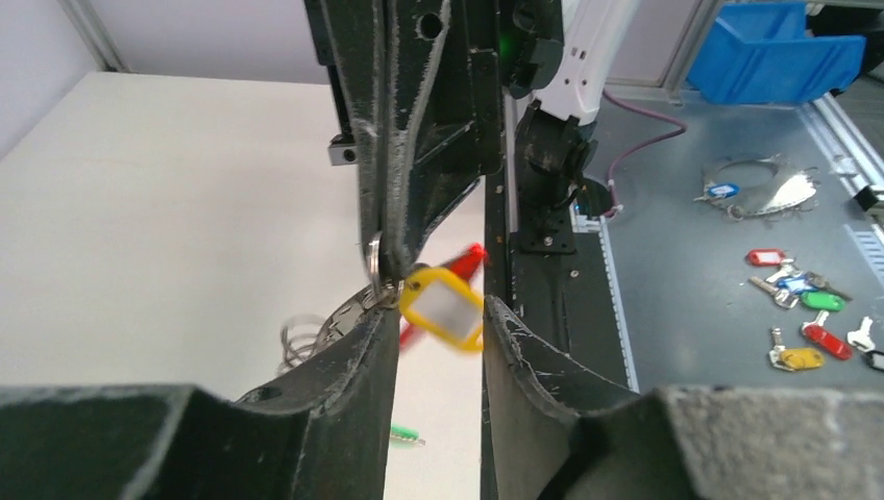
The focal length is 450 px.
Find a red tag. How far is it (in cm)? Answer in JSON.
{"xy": [762, 255], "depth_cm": 56.7}
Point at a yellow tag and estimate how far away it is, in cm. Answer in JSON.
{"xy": [802, 358], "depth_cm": 48.2}
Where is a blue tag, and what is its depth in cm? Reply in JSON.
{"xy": [722, 190], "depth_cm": 63.3}
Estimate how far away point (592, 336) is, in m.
0.49
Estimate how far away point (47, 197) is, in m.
0.60
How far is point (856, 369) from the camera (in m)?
0.48
